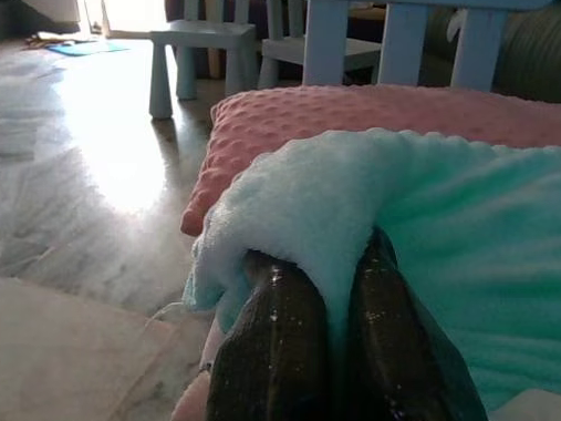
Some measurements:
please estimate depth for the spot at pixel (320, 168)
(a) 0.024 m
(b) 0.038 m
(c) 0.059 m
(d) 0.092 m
(d) 0.092 m
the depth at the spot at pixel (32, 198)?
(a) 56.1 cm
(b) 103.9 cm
(b) 103.9 cm
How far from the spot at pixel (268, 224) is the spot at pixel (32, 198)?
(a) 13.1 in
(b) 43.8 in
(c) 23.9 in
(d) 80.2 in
(b) 43.8 in
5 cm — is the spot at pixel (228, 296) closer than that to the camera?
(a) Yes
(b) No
(b) No
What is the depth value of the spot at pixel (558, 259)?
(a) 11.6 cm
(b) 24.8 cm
(a) 11.6 cm
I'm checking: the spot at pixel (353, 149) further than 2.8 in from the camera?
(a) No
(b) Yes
(b) Yes
